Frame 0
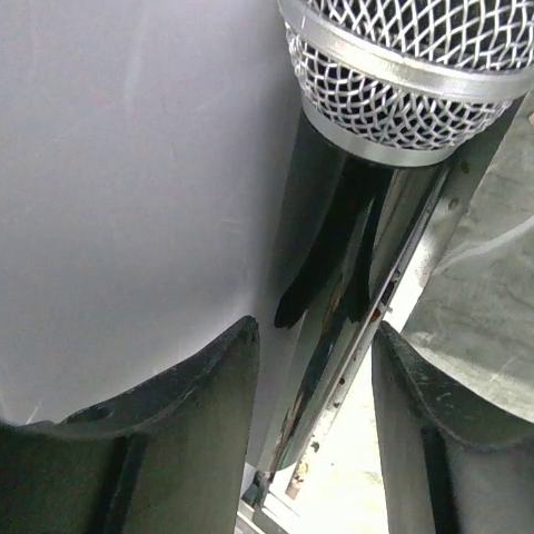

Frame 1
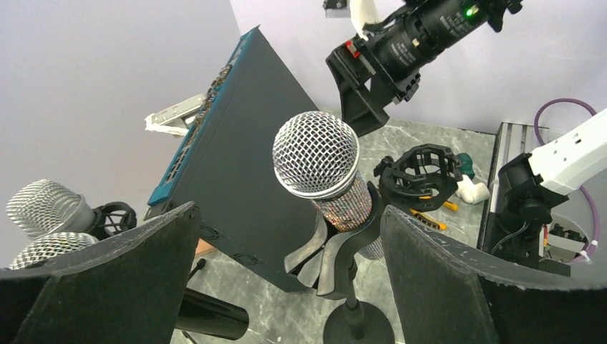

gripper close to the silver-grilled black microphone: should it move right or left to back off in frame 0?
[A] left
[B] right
A
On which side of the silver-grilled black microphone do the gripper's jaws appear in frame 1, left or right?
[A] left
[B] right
B
